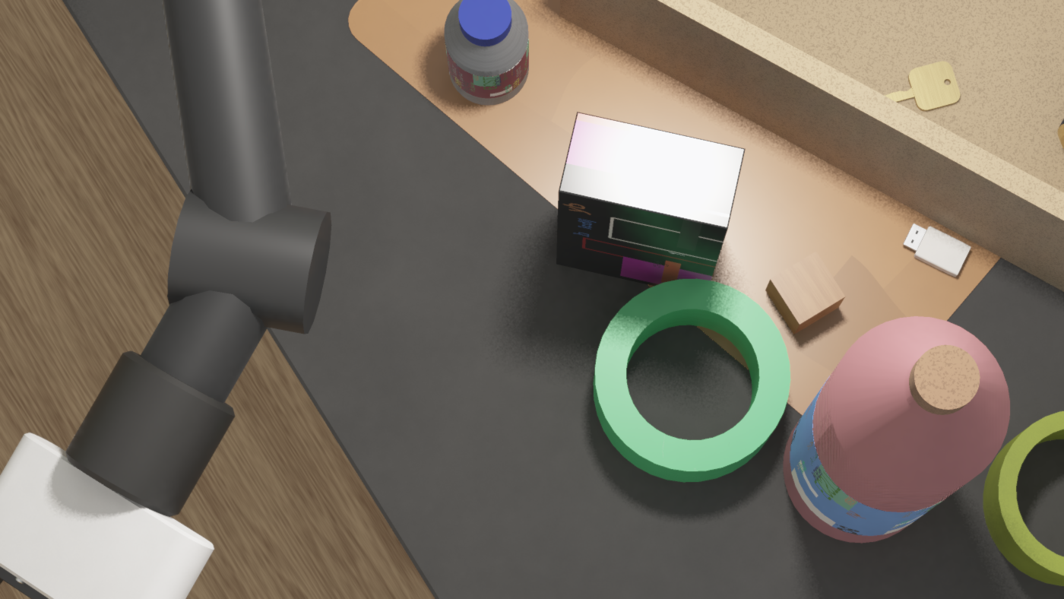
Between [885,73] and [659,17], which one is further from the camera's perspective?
[885,73]

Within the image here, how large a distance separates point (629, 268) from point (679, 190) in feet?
0.479

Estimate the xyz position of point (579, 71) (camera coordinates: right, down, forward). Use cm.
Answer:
(2.9, -13.8, 143.7)

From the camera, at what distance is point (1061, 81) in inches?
56.36

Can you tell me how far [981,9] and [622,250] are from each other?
0.286 meters

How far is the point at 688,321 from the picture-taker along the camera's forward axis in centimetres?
139.6

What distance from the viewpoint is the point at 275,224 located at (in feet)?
3.902

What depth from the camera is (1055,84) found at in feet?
4.695

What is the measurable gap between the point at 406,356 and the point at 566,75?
0.647 ft

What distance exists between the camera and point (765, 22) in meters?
1.440

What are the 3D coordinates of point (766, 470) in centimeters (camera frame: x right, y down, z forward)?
(13.7, 10.0, 138.8)

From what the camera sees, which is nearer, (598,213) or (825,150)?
(598,213)

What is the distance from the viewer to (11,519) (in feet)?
3.956

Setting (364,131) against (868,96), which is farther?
(364,131)

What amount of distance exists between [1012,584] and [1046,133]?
0.272 metres

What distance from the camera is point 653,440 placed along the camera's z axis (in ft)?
4.406

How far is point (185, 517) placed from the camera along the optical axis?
7.082ft
